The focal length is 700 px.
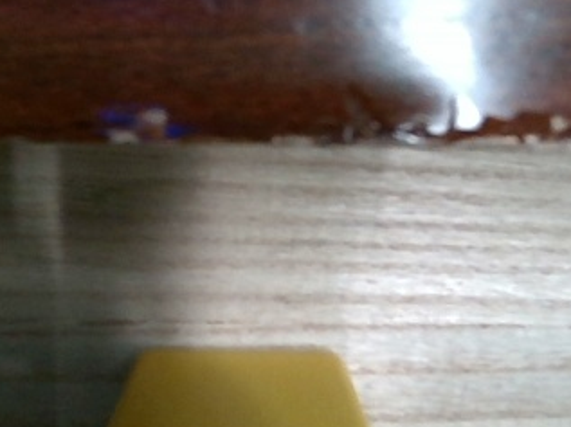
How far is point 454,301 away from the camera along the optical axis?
0.556 ft

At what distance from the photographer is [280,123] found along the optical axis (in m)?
0.07

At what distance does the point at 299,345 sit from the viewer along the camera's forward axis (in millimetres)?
168

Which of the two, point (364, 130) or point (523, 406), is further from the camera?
point (523, 406)

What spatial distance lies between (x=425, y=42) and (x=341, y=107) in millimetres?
11

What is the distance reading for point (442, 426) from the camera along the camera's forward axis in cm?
17.5

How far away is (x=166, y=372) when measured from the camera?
15.4 centimetres

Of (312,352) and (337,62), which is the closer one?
(337,62)

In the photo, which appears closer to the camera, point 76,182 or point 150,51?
point 150,51

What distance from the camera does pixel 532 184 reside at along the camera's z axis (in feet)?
0.55

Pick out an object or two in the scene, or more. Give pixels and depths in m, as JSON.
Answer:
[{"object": "pale drawer floor", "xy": [521, 330], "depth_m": 0.173}]

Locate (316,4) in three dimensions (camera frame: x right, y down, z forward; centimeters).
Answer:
(0.3, -2.1, 7.2)

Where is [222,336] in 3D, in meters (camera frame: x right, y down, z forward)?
(-0.015, 0.029, 0.166)

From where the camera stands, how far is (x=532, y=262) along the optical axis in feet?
0.56

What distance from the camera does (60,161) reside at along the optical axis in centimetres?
15.5

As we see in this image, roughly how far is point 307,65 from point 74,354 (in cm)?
11.5

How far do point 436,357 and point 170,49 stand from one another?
124mm
